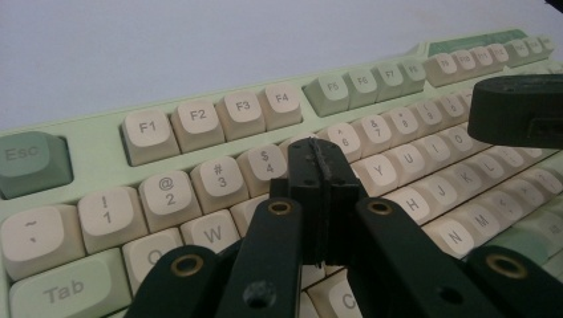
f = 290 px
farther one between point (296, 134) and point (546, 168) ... point (546, 168)
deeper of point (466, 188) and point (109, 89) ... point (109, 89)
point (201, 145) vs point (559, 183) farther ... point (559, 183)
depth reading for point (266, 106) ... 126 mm
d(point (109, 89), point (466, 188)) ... 191 mm
